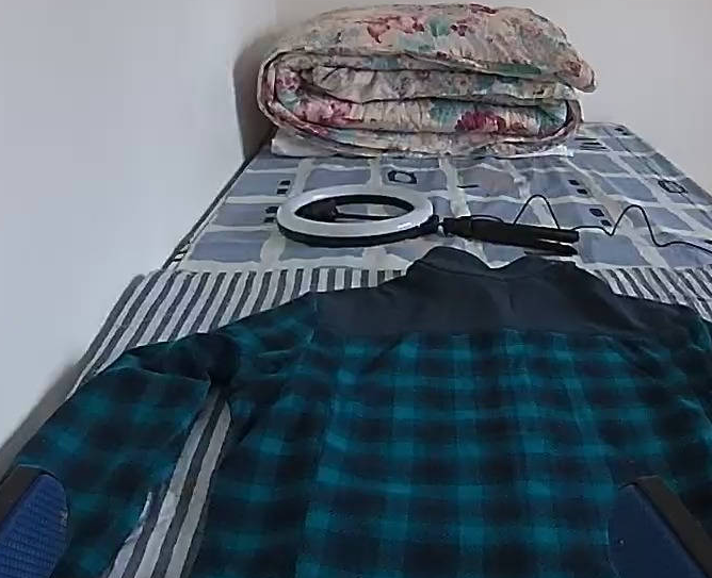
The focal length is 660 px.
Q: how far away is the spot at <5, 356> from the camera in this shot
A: 55.3 cm
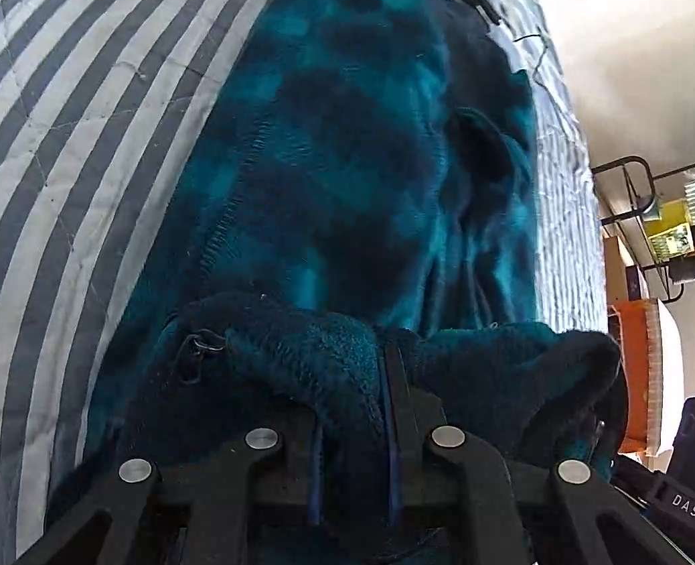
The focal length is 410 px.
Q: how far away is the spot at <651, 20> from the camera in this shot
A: 116.3 cm
